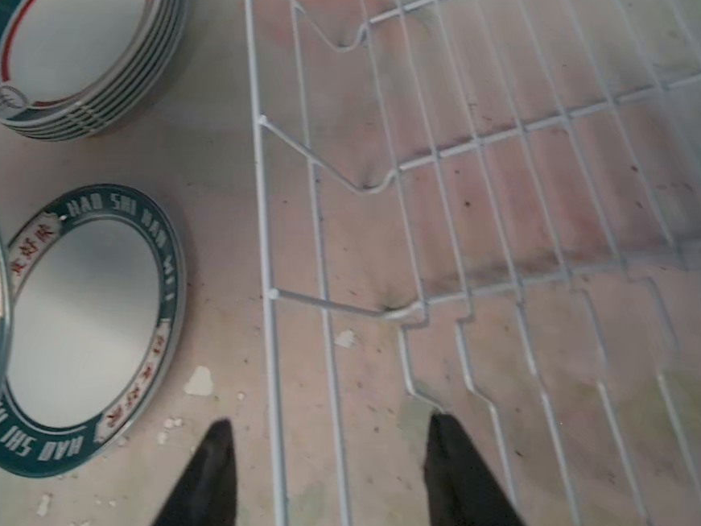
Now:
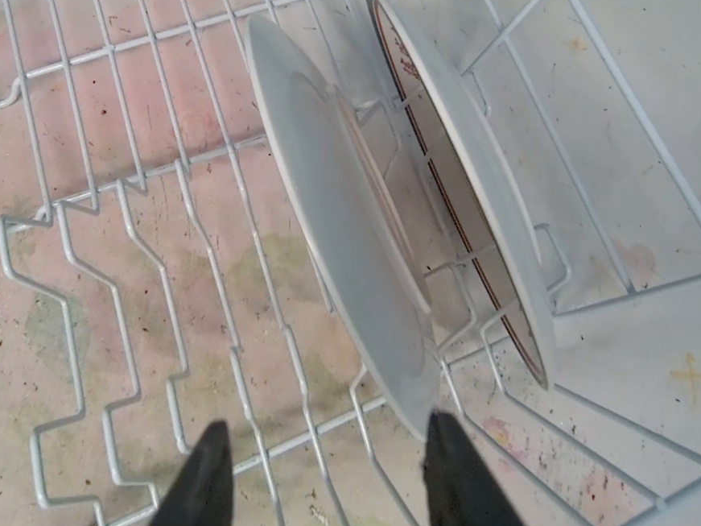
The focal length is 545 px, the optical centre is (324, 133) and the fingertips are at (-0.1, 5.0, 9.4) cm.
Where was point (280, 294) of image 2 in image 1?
[696, 454]
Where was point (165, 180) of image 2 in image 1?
[537, 286]
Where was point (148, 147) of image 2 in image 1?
[517, 246]
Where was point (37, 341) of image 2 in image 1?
[409, 437]
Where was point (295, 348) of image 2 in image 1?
out of view
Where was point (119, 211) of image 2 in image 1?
[487, 313]
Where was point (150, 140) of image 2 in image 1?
[518, 238]
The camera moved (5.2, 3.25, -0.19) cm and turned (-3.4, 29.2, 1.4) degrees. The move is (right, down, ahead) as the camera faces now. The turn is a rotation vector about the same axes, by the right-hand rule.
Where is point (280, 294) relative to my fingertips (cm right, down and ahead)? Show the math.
In image 1: (696, 454)
Lens distortion: small
Corrected for the turn = (696, 454) rotated by (3.4, -29.2, -1.4) degrees = (373, 358)
Disparity in x = 373 - 280 = 93 px
Pixels from centre = 373 - 324 = 49 px
Depth = (focal length * move right - pixels from centre * move ahead) / disparity = (545 * 5.2 - 49 * (-0.19)) / 93 = (2834 - (-9.31)) / 93 = 2843.31 / 93 = 30.6 cm
Right of the camera ≈ -2.5 cm
Down from the camera ≈ 8.4 cm
Offset = (right, down, depth) - fingertips = (-2.5, 8.4, 30.6) - (-0.1, 5.0, 9.4) = (-2.4, 3.4, 21.2) cm
If I closed now, would that point be between the fingertips? no
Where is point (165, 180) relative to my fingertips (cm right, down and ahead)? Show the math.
In image 1: (537, 286)
Lens distortion: small
Corrected for the turn = (537, 286) rotated by (3.4, -29.2, -1.4) degrees = (251, 241)
Disparity in x = 251 - 165 = 86 px
Pixels from centre = 251 - 324 = -73 px
Depth = (focal length * move right - pixels from centre * move ahead) / disparity = (545 * 5.2 - (-73) * (-0.19)) / 86 = (2834 - 13.87) / 86 = 2820.13 / 86 = 32.8 cm
Right of the camera = (x - centre x) * depth / focal length = (165 - 324) * 32.8 / 545 = -9.6 cm
Down from the camera = (y - centre y) * depth / focal length = (180 - 133) * 32.8 / 545 = 2.8 cm
Offset = (right, down, depth) - fingertips = (-9.6, 2.8, 32.8) - (-0.1, 5.0, 9.4) = (-9.5, -2.2, 23.4) cm
If I closed now, would that point be between the fingertips? no
